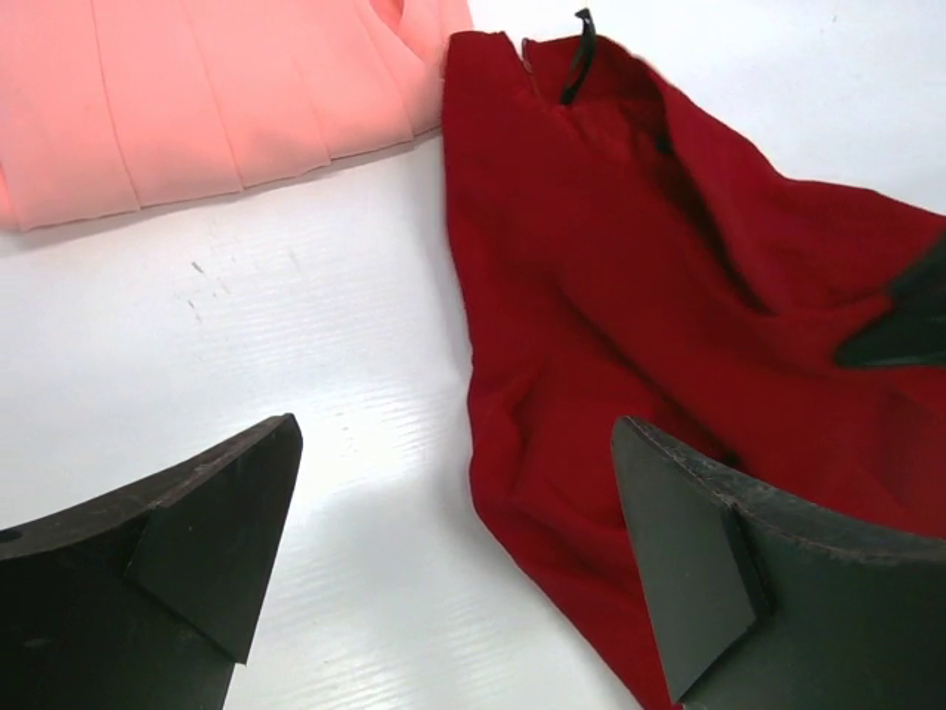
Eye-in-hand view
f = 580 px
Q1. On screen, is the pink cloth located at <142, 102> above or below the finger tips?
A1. Above

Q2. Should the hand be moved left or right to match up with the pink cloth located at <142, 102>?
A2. Left

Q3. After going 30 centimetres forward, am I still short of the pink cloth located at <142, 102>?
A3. No

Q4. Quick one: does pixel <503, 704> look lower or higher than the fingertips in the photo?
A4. Lower

